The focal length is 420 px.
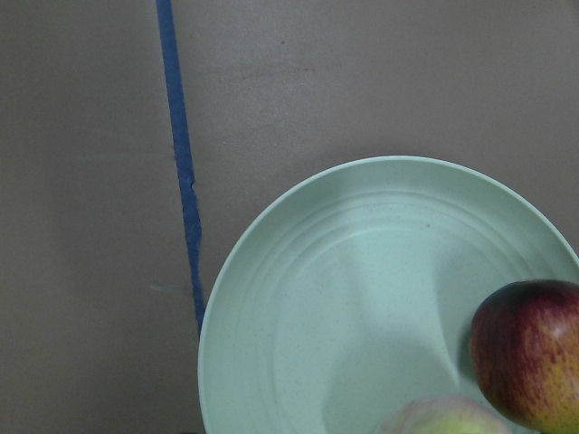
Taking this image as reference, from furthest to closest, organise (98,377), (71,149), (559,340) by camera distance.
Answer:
(71,149) > (98,377) > (559,340)

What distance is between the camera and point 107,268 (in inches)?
9.94

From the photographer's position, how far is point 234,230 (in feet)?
0.86

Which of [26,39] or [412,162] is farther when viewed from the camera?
[26,39]

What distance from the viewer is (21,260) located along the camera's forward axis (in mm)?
250

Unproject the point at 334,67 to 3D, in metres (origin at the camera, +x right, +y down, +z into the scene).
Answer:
(0.030, -0.101, 0.286)

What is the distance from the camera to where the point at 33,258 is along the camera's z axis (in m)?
0.25

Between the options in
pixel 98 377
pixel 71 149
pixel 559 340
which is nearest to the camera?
pixel 559 340

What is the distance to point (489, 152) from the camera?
281 millimetres

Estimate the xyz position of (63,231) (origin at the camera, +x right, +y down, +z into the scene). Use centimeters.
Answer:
(-13.8, 1.0, 25.5)

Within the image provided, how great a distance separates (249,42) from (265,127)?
6.3 cm

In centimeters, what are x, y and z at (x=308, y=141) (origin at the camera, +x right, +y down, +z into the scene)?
(1.1, -4.9, 27.5)

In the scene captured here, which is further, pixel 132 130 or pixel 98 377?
pixel 132 130

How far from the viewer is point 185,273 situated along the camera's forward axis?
0.26 meters

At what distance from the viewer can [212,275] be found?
0.26 metres

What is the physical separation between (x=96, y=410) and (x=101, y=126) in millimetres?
171

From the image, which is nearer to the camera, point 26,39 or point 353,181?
point 353,181

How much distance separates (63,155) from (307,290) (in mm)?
174

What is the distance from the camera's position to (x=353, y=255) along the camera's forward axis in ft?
0.83

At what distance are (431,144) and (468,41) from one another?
3.30 inches

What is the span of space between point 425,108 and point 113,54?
0.21 m

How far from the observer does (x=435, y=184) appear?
25.1 centimetres

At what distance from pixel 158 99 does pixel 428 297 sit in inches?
8.35
